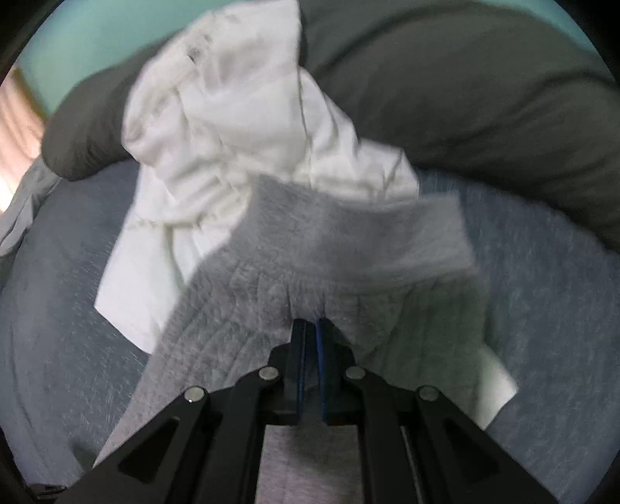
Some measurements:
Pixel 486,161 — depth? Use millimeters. Looks like 134mm.
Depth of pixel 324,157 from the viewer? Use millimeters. It's roughly 171mm from the lens.
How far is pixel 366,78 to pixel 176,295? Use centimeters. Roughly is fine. My estimate is 22cm.
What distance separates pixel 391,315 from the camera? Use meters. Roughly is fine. 0.14m, roughly.
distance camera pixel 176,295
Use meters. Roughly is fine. It's about 0.17m away.
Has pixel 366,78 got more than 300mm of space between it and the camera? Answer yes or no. no
